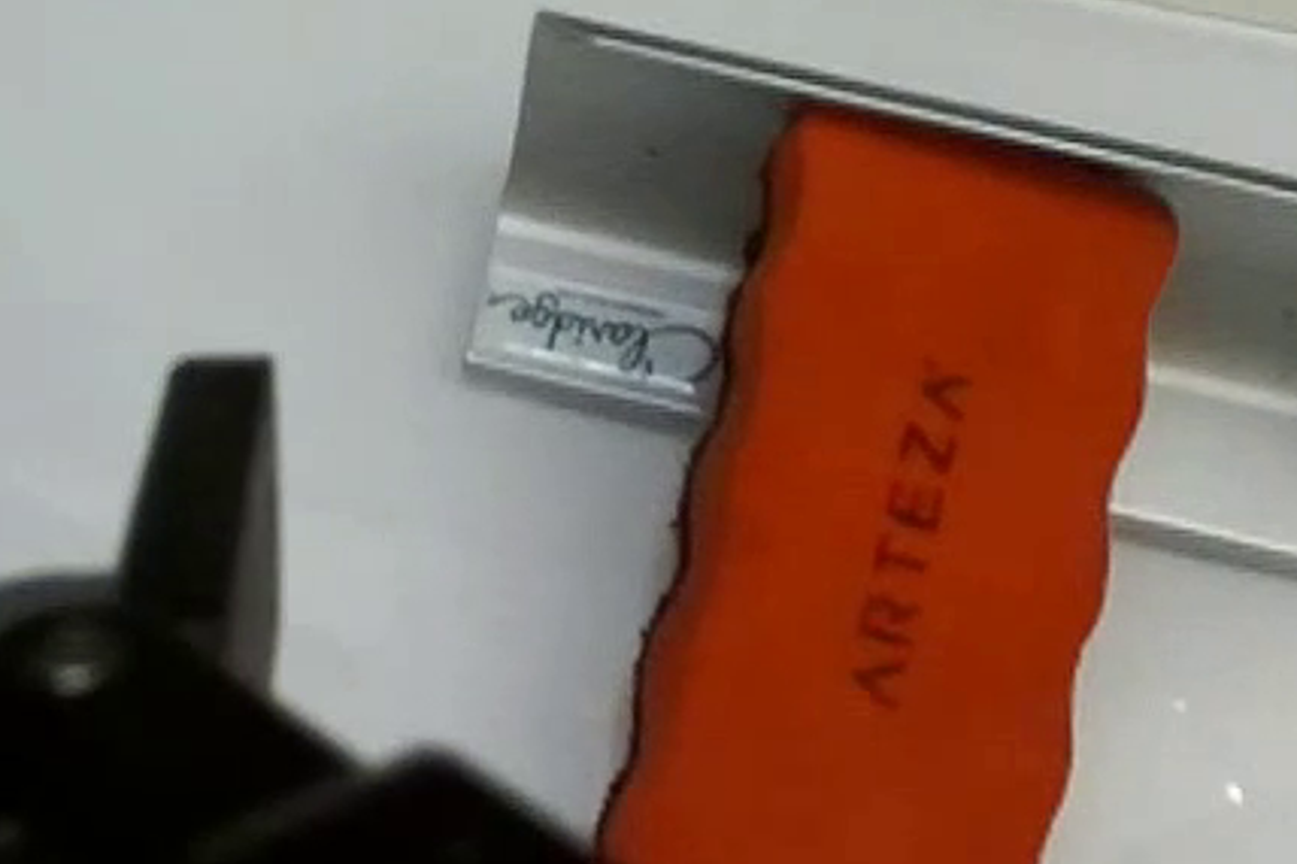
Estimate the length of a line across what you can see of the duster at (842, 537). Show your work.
Physical size ≈ 5.7 cm
Opposite edges: (682, 500), (1104, 599)
Apparent size = √((1104 − 682)² + (599 − 500)²) = 433 px
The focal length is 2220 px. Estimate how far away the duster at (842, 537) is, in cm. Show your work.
Depth = focal length × physical size ÷ apparent size = 2220 × 5.7 ÷ 433 = 29.2 cm
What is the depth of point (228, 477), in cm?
13.5
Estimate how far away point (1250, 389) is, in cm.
35.2
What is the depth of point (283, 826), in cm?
9.4
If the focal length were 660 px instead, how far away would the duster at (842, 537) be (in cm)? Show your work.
Depth = focal length × physical size ÷ apparent size = 660 × 5.7 ÷ 433 = 8.7 cm
